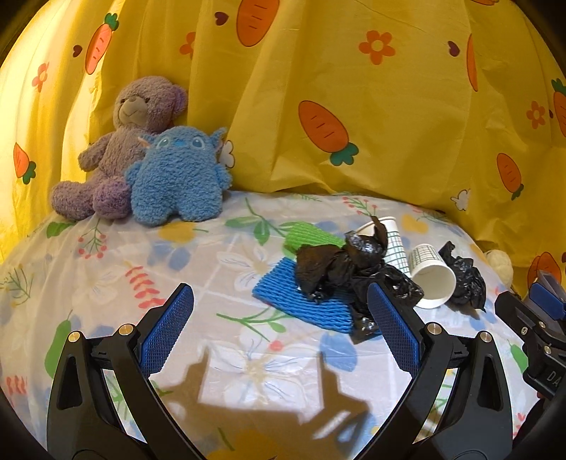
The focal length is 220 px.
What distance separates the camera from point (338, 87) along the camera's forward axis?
36.0cm

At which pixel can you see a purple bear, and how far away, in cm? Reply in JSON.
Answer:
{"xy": [120, 142], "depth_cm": 35.6}

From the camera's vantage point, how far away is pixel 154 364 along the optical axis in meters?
0.061

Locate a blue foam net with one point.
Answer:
[301, 301]

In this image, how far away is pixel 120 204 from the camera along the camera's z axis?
11.25 inches

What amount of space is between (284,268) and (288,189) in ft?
0.725

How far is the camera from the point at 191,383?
0.135 metres

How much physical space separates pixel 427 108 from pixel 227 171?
0.401 metres

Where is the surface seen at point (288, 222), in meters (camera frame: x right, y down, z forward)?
(0.014, -0.006, 0.364)

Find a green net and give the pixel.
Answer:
[311, 236]

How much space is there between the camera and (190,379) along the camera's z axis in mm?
138

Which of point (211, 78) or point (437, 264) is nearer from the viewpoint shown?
point (437, 264)

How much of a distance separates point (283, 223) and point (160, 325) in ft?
0.973

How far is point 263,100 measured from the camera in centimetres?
30.6

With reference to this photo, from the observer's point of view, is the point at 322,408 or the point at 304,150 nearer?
the point at 322,408

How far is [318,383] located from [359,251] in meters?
0.126

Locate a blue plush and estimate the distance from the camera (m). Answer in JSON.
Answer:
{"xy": [177, 177], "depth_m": 0.318}

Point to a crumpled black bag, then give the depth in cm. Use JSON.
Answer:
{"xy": [348, 269], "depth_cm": 19.6}

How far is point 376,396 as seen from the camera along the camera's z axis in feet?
0.431

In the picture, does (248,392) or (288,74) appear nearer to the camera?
(248,392)

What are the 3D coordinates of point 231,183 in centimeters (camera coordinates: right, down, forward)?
(-9.8, -8.4, 42.1)

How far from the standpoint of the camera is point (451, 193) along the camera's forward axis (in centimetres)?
34.8
